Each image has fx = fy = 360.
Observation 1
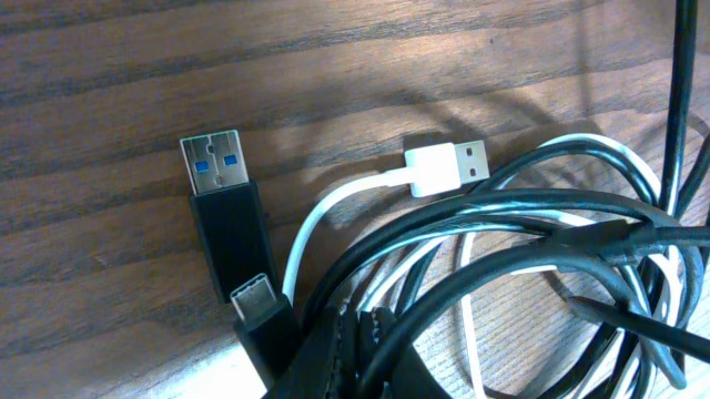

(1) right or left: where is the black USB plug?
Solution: left
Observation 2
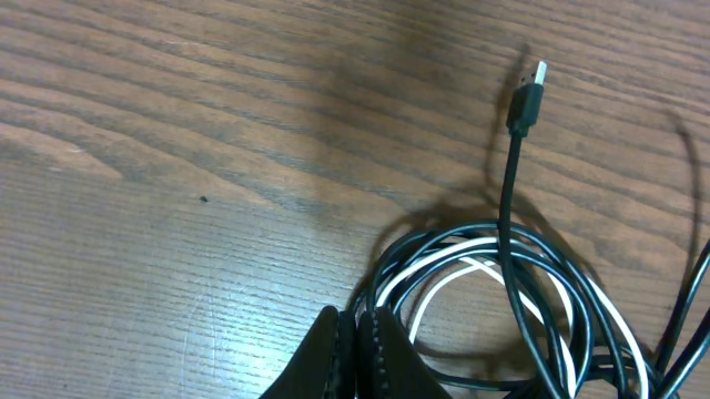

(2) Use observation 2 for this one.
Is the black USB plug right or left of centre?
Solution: right
